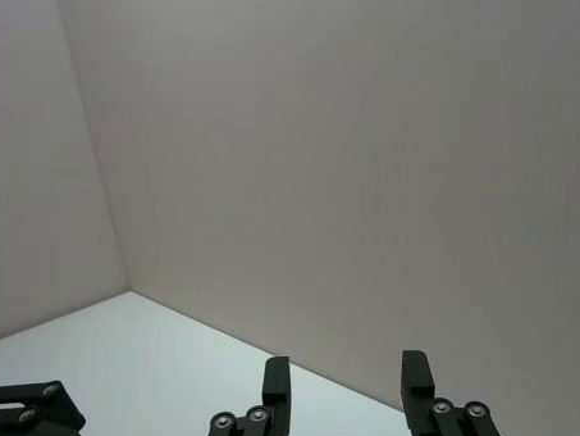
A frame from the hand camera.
point x=579, y=264 depth estimate = 33.2 cm
camera range gap point x=208, y=362 over point x=403, y=293 = 16.9 cm
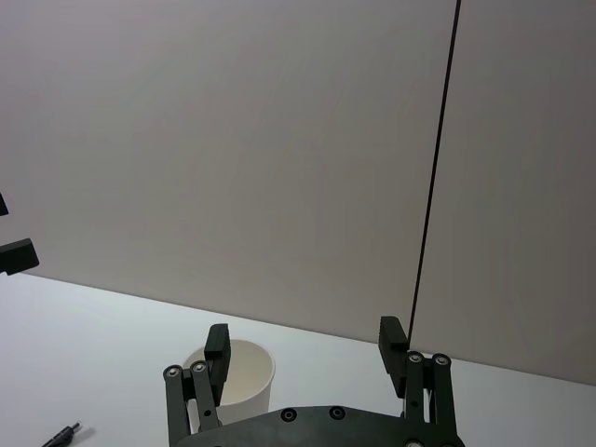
point x=472, y=115 depth estimate = 47.6 cm
camera range gap point x=288, y=340 over point x=38, y=429 = 19.2 cm
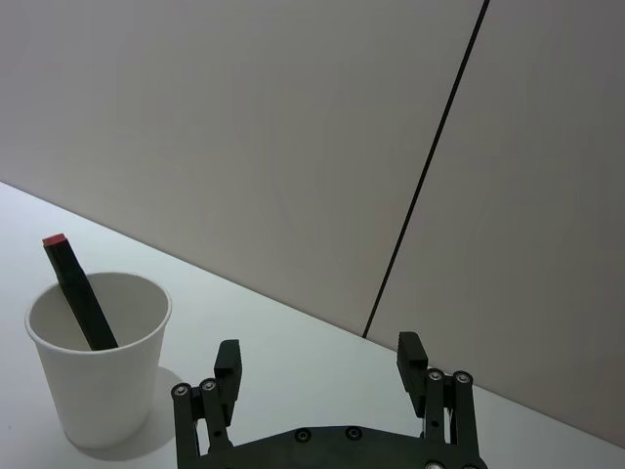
point x=90, y=171 depth estimate = 59.1 cm
camera range gap point x=115, y=40 over point x=270, y=411 = 8.9 cm
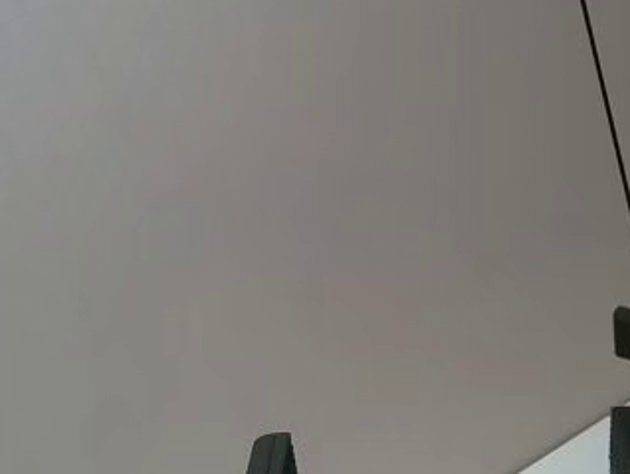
point x=329, y=118 depth estimate = 50.0 cm
